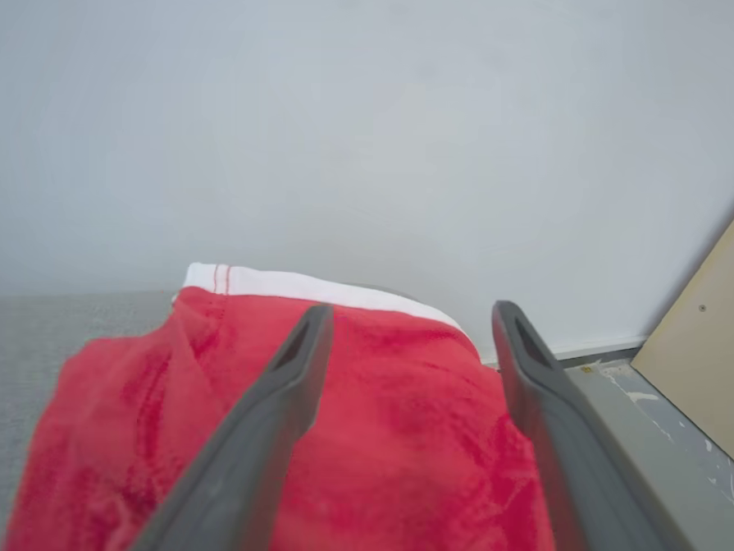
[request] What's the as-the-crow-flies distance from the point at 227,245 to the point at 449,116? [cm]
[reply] around 24.1 cm
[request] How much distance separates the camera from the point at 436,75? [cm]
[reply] around 34.2 cm
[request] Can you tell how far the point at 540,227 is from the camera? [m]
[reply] around 0.476 m
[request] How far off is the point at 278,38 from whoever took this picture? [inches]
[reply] around 11.9 in
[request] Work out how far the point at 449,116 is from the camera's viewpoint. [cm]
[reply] around 36.7 cm
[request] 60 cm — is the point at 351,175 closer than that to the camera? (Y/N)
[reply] Y
